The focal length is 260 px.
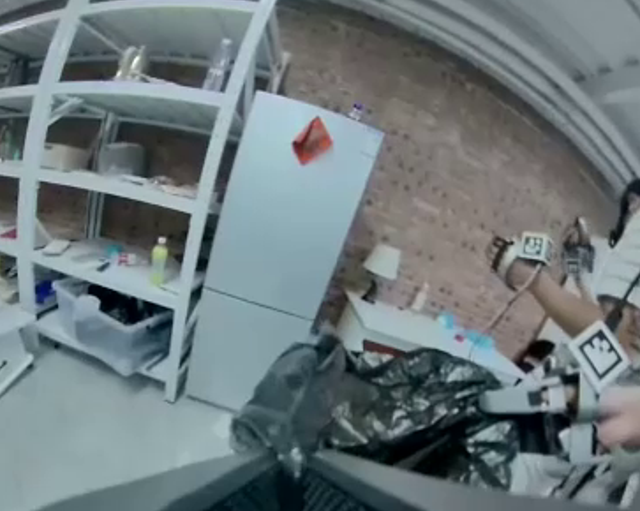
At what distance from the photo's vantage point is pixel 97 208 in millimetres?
1468

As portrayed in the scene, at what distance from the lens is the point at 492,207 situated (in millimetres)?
1906

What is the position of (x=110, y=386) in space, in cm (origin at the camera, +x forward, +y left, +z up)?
(103.2, 111.9, -65.0)

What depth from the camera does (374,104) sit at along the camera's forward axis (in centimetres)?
169.6

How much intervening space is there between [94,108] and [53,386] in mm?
1619

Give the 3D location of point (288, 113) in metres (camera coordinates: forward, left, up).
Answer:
(1.039, 0.111, 0.565)

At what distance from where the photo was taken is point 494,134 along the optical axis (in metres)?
1.824

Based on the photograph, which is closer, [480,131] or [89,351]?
[89,351]

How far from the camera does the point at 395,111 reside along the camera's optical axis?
1.719 meters

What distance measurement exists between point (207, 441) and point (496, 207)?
242.8cm

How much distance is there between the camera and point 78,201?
1.455 metres

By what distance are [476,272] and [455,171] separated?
759 mm

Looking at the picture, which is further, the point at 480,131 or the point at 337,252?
the point at 480,131

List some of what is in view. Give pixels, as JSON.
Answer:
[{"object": "white shelf rack", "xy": [69, 110]}]

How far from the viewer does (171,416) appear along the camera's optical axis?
1.031m

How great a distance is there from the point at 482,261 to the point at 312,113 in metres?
1.664

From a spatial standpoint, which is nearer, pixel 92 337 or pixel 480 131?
pixel 92 337

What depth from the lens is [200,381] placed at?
1170mm
